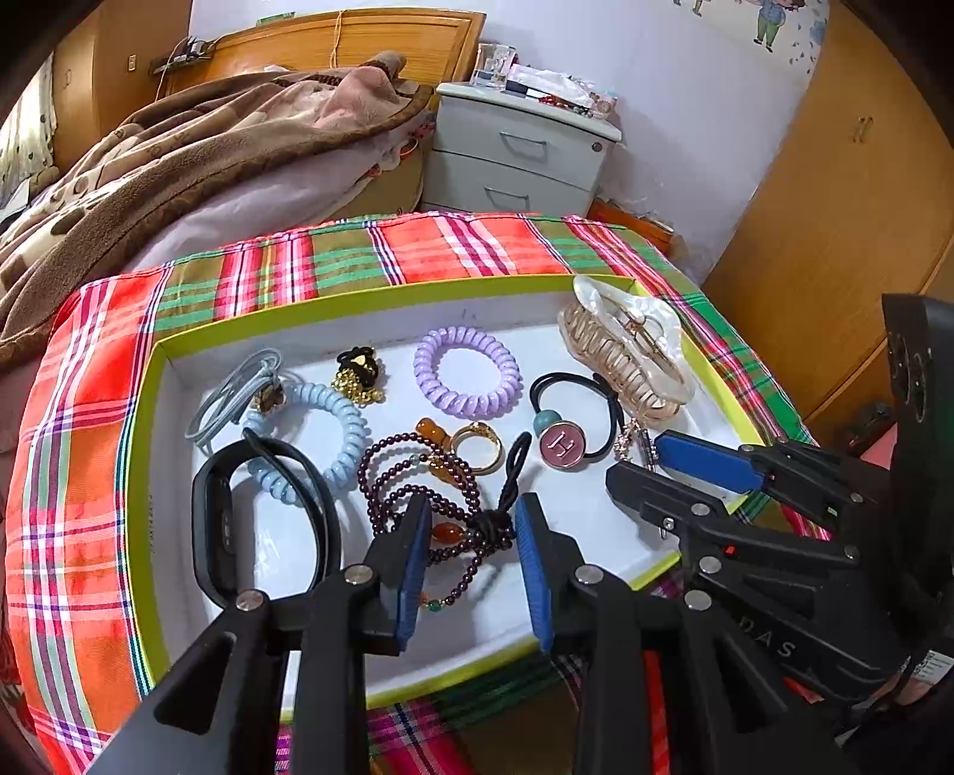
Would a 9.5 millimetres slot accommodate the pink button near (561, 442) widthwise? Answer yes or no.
No.

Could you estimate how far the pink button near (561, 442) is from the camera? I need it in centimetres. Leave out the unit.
15.2

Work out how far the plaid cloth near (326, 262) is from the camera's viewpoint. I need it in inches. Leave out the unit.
8.1

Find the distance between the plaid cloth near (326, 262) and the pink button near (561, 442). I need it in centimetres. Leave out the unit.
17.8

